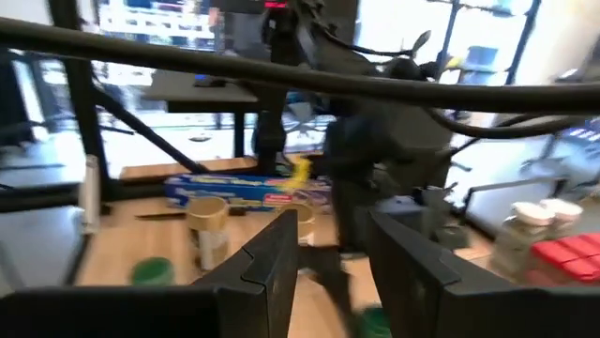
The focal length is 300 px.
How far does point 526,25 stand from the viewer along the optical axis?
4.04 metres

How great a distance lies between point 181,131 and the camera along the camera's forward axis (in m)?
3.17

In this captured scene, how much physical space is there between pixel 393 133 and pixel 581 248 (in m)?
0.38

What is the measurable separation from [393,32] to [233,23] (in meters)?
2.32

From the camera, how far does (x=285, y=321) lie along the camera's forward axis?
0.258ft

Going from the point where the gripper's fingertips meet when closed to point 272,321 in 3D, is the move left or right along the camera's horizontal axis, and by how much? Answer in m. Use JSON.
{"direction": "left", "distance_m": 0.017}

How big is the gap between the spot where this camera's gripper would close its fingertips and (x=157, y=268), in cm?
29.4

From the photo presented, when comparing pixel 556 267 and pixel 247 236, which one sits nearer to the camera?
pixel 556 267

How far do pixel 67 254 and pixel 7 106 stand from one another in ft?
9.99

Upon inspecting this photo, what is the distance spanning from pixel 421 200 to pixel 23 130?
3629 millimetres

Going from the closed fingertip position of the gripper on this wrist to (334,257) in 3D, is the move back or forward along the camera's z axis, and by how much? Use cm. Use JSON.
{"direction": "forward", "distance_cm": 15.5}

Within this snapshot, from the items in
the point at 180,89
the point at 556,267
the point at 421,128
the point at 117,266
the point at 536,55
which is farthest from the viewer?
the point at 536,55

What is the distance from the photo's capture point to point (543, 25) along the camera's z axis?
3.88 meters

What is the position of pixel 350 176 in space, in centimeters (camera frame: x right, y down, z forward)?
(4.1, 0.4, 27.4)

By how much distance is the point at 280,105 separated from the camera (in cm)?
65.1

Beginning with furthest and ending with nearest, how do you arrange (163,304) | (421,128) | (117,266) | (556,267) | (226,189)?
(226,189) → (117,266) → (556,267) → (421,128) → (163,304)

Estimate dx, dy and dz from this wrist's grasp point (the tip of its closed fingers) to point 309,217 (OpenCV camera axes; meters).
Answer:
(-0.004, 0.050, 0.343)

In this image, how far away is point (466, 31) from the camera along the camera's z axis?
4.17 meters

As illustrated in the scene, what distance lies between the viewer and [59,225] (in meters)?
0.56

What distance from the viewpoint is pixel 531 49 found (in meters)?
4.02

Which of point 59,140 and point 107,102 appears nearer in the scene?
point 107,102

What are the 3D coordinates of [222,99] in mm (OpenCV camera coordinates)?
(-293, -256, 1072)

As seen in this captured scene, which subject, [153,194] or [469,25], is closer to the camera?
[153,194]

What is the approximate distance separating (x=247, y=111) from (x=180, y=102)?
0.23 m

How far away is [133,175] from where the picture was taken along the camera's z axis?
74.0cm

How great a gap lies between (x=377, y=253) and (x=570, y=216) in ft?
1.62

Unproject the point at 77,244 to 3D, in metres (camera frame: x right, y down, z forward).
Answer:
(-0.392, 0.125, 0.515)
